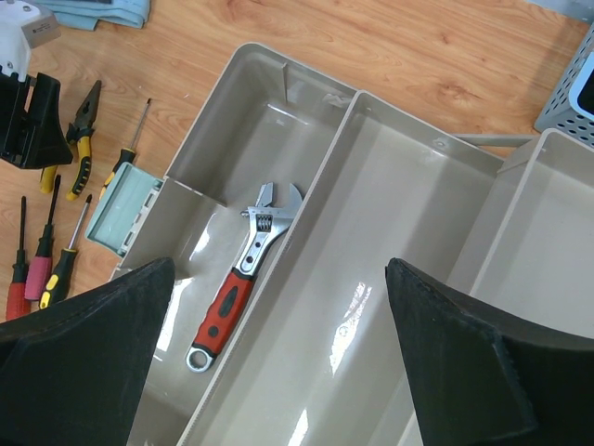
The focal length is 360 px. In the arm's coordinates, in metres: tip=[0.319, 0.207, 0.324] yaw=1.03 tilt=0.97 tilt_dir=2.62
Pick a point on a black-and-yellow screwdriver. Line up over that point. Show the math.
Black-and-yellow screwdriver: at (58, 283)
Spot straight below the gripper: (292, 263)
Offset right in the image ≈ -0.295 m
Offset up in the image ≈ -0.028 m
Image right, in the arm's axes = (cos(yaw), sin(yaw)) = (cos(1.03), sin(1.03)) = (0.515, 0.857)
Image up, in the arm's axes = (-sin(yaw), cos(yaw)) = (-0.857, 0.515)
Move = offset right × image right + offset up × image up = -0.295 × (0.515, 0.857) + (-0.028) × (-0.857, 0.515) = (-0.128, -0.267) m
Goal = tip + move = (0.319, 0.207) + (-0.128, -0.267) = (0.191, -0.060) m
Length of the move = √((-0.128)² + (-0.267)²) = 0.296 m
Lined up to begin with (within 0.02 m)? 0.296 ≥ 0.02, so no
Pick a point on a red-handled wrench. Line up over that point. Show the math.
Red-handled wrench: at (269, 222)
Spot straight below the gripper: (292, 263)
Offset right in the image ≈ -0.032 m
Offset up in the image ≈ 0.048 m
Image right, in the arm's axes = (cos(yaw), sin(yaw)) = (cos(1.03), sin(1.03)) = (0.515, 0.857)
Image up, in the arm's axes = (-sin(yaw), cos(yaw)) = (-0.857, 0.515)
Move = offset right × image right + offset up × image up = -0.032 × (0.515, 0.857) + 0.048 × (-0.857, 0.515) = (-0.058, -0.003) m
Goal = tip + move = (0.319, 0.207) + (-0.058, -0.003) = (0.261, 0.204) m
Length of the move = √((-0.058)² + (-0.003)²) = 0.058 m
Lined up to begin with (within 0.02 m)? 0.058 ≥ 0.02, so no
